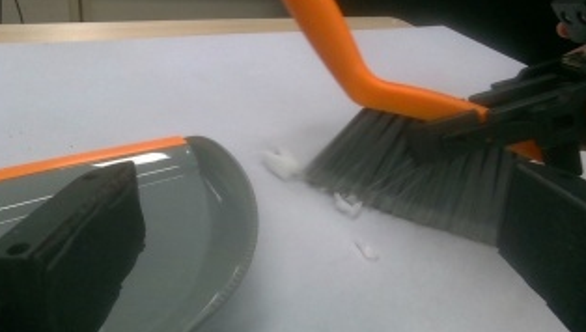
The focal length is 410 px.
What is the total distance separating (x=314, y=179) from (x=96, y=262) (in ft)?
0.668

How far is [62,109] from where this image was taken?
0.274m

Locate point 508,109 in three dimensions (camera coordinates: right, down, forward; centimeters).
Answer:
(11.3, -3.0, 21.4)

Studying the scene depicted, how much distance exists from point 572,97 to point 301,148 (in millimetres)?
165

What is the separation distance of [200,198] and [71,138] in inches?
3.79

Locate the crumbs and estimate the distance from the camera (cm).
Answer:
(284, 161), 28.2 cm

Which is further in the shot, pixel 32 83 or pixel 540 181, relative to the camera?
pixel 32 83

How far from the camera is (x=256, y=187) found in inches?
10.02

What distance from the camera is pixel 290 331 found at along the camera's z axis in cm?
18.2

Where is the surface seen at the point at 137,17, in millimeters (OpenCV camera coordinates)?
(-569, -541, 1438)

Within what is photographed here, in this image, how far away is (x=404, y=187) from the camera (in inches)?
10.15

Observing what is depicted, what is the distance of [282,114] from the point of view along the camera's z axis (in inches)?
13.11

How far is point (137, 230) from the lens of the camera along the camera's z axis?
8.8 cm

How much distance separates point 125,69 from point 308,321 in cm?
25.9

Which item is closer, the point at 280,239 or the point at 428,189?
the point at 280,239

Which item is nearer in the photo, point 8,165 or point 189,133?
point 8,165

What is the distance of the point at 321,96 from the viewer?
37.6 cm

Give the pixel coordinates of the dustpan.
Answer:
(202, 209)

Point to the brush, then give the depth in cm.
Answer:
[407,161], 25.3 cm

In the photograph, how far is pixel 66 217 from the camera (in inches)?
2.50
